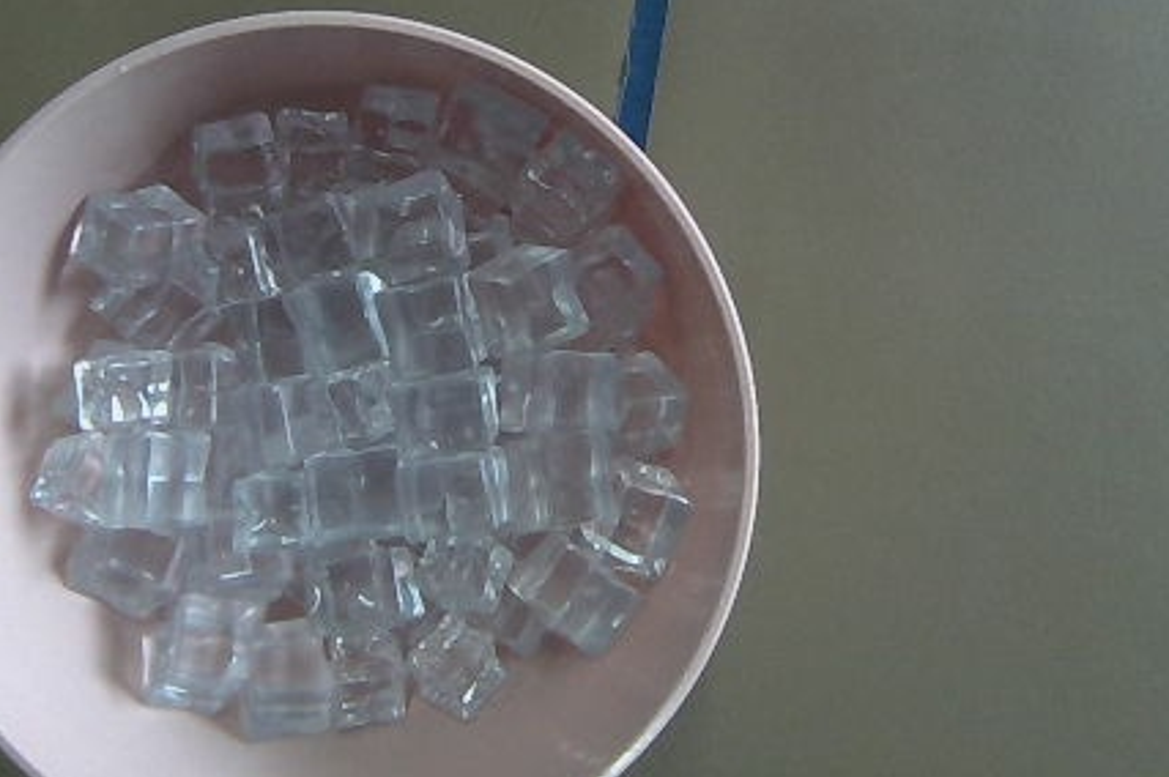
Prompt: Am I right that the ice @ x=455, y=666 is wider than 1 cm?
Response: yes

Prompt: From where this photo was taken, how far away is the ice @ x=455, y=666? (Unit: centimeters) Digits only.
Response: 34.7

